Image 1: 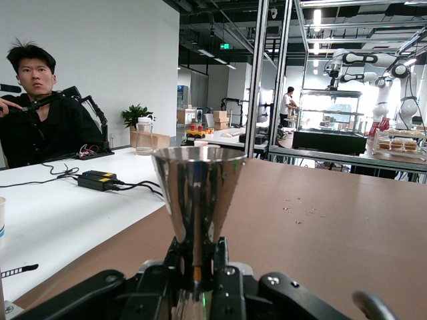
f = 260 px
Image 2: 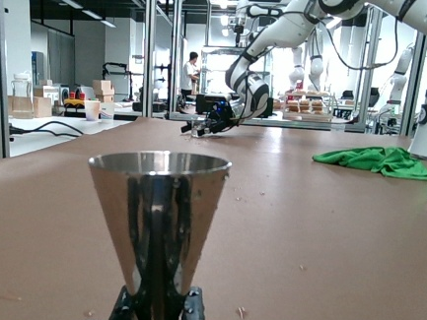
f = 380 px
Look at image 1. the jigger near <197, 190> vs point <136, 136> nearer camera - The jigger near <197, 190>
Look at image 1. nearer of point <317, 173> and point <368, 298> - Point <368, 298>
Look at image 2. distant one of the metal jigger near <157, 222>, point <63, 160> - Point <63, 160>
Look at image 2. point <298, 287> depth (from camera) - 314 mm
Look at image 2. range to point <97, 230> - 400 mm
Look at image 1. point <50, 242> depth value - 491 mm
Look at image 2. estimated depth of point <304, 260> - 369 mm
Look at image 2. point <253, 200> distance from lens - 568 mm
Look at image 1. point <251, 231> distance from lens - 582 mm
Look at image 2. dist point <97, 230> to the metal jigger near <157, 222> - 318 mm
